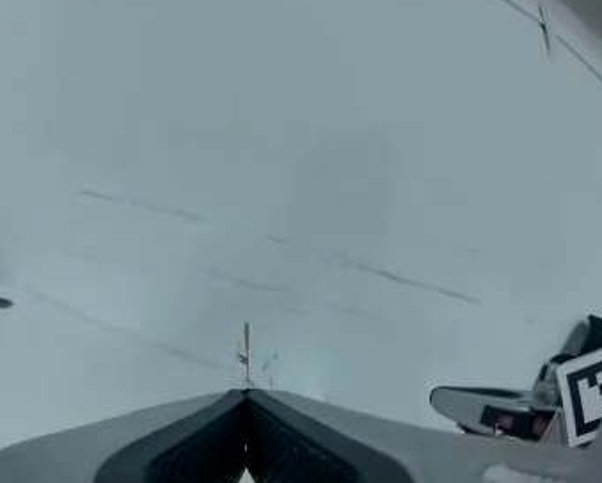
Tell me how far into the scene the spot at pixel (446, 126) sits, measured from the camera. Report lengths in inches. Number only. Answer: 25.3
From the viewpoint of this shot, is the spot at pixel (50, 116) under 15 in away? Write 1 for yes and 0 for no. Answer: 0
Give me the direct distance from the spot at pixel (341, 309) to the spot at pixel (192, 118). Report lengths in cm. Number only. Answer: 56.3
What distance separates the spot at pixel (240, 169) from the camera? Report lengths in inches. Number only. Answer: 22.8
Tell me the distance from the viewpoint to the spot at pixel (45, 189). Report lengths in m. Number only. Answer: 0.514
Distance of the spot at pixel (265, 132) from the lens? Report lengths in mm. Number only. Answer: 588
